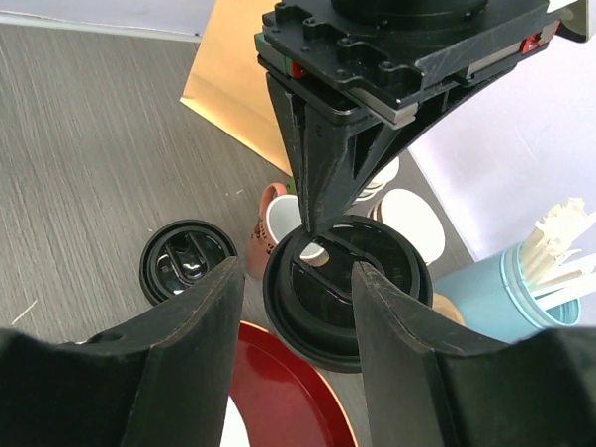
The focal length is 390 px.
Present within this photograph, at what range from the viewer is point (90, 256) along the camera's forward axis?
0.351 m

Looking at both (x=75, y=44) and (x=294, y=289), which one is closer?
(x=294, y=289)

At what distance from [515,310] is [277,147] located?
333 millimetres

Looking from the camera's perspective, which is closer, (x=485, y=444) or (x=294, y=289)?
(x=485, y=444)

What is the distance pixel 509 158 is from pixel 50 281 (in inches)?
24.82

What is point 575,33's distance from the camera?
0.585 ft

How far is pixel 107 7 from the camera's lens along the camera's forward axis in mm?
522

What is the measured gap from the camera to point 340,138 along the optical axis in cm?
13.7

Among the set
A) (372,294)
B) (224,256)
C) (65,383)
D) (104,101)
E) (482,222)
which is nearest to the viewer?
(65,383)

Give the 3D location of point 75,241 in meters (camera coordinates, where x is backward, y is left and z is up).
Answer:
(-0.350, 0.201, -0.017)

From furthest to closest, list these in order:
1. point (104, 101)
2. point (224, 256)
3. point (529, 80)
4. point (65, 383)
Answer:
1. point (529, 80)
2. point (104, 101)
3. point (224, 256)
4. point (65, 383)

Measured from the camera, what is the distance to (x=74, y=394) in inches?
1.82

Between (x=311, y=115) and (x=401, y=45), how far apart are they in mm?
40

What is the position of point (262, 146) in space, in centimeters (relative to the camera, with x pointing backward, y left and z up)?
(-50.1, 4.6, 9.9)

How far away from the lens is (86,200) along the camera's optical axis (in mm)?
372

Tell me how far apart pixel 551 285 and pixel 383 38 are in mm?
448

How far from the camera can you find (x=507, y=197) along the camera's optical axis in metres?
0.620

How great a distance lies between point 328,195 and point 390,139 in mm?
38

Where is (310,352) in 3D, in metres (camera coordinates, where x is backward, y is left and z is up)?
(-0.186, -0.006, -0.062)

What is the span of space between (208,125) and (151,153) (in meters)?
0.090

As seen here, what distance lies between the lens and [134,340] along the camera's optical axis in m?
0.071

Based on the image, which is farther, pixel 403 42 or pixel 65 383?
pixel 403 42

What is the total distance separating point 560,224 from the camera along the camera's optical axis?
37.7 centimetres
